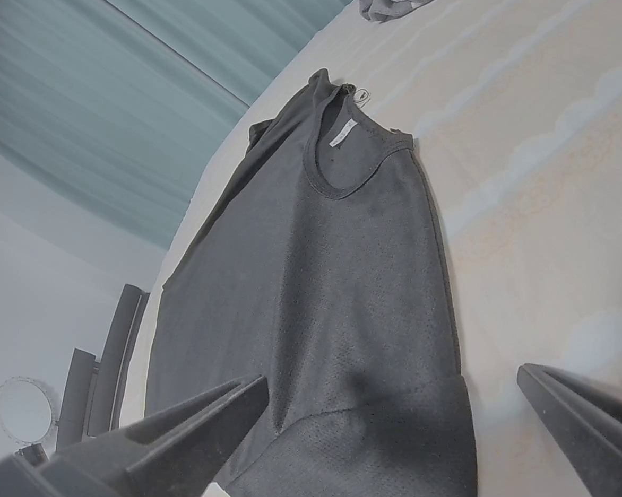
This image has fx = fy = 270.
Input: Depth estimate for the spot at x=430, y=168, please.
A: 0.09 meters
B: 0.14 meters
Output: B
Input: Which sits in front relative to the camera, the spot at x=267, y=196 or the spot at x=534, y=31?
A: the spot at x=267, y=196
B: the spot at x=534, y=31
Output: B
Input: The spot at x=252, y=41 is how far from the camera?
A: 1.30 meters
B: 0.71 meters
C: 2.38 meters
D: 4.36 meters
Output: A
Input: ok so the spot at x=235, y=151 and the spot at x=230, y=330, which one is further away from the camera in this shot
A: the spot at x=230, y=330
B: the spot at x=235, y=151
Output: B
Input: The spot at x=257, y=354 closer than 0.4 meters to the lens?
A: No
B: Yes
Output: B
Input: What is the Euclidean distance between the spot at x=252, y=41 and the spot at x=534, y=31?
A: 0.62 meters
B: 1.00 meters
C: 2.60 meters
D: 1.61 meters
Output: D
